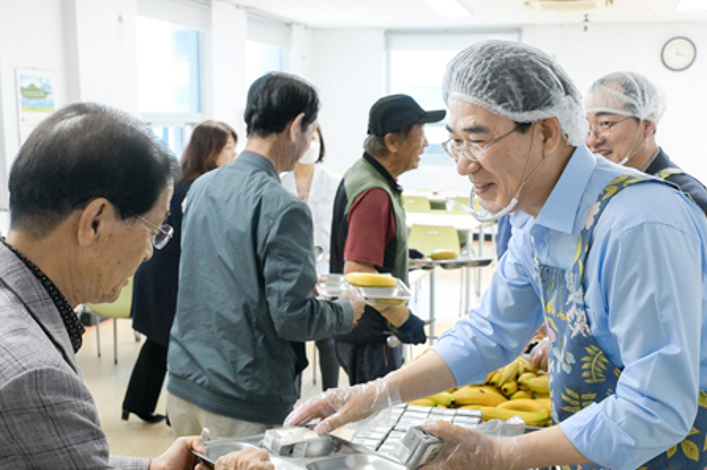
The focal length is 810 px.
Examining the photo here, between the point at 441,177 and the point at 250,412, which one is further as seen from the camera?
the point at 441,177

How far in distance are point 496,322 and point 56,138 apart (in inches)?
40.1

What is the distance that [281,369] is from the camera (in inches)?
84.9

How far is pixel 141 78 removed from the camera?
851 cm

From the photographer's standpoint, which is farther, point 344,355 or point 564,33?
point 564,33

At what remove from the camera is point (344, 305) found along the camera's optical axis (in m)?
2.21

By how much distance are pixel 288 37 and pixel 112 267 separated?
11.0 meters

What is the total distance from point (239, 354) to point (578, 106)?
1.12 m

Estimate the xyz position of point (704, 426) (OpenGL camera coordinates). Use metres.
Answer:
(0.59, -0.32, -1.32)

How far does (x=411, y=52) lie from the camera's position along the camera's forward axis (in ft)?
40.3

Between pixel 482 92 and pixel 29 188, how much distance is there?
2.44 feet

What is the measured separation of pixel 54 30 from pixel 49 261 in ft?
20.3

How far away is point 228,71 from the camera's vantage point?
32.0 ft

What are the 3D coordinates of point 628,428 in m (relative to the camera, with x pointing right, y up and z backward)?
(0.40, -0.28, -1.16)

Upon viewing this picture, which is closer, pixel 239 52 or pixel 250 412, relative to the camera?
pixel 250 412

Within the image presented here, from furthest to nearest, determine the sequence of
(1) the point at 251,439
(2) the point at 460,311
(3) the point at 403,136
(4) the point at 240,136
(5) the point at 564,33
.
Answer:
(5) the point at 564,33 → (4) the point at 240,136 → (2) the point at 460,311 → (3) the point at 403,136 → (1) the point at 251,439

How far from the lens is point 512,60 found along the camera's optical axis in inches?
54.0

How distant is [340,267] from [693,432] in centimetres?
190

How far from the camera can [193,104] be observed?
9491 mm

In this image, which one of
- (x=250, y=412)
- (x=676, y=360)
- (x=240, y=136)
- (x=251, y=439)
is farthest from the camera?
(x=240, y=136)

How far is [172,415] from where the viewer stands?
2323 mm

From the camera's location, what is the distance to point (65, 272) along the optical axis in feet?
3.50

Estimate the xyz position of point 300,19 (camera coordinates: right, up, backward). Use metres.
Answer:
(-0.72, 2.95, -11.37)
